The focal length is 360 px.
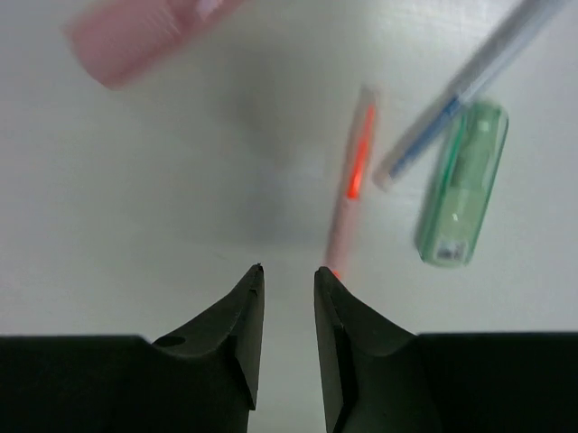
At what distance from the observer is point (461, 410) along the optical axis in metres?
0.030

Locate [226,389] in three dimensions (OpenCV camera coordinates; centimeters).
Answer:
(-1.3, 3.0, 6.4)

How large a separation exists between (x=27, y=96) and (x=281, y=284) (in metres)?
0.166

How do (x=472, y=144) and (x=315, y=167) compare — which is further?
(x=315, y=167)

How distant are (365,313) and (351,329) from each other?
0.54 inches

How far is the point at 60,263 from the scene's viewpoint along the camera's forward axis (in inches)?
9.12

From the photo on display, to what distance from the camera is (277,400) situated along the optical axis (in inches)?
11.68

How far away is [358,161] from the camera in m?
0.173

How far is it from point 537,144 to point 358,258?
104 mm

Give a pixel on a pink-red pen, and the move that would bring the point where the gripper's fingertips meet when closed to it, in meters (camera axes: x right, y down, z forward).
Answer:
(352, 180), offset (0.031, -0.042, 0.030)

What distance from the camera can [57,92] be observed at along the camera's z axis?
16.9cm

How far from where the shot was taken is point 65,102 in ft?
0.561

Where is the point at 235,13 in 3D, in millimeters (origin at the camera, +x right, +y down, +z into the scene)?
(-25, -84, 143)

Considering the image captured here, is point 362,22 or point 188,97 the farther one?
point 188,97

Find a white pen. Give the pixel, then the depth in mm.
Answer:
[461, 86], 148 mm

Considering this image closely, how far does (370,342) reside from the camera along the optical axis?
72 millimetres

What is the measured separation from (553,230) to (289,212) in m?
0.139

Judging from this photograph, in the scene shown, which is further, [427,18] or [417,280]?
[417,280]

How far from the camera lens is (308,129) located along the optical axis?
16.7 centimetres
